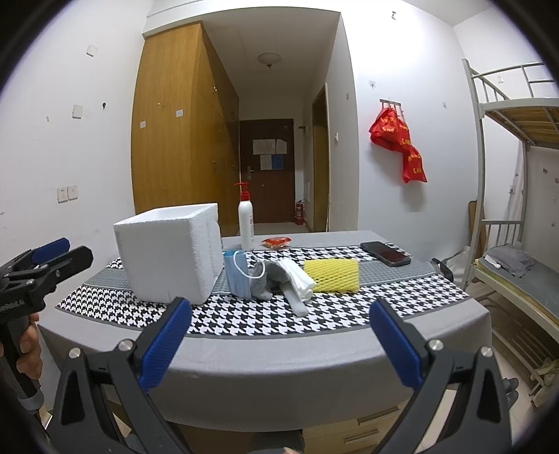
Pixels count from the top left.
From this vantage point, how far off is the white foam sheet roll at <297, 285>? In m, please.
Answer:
0.363 m from the camera.
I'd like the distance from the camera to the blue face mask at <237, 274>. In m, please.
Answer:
The depth is 0.364 m.
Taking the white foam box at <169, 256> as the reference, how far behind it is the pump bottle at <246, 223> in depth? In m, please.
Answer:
Close to 0.262 m.
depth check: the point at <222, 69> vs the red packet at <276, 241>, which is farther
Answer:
The more distant is the point at <222, 69>.
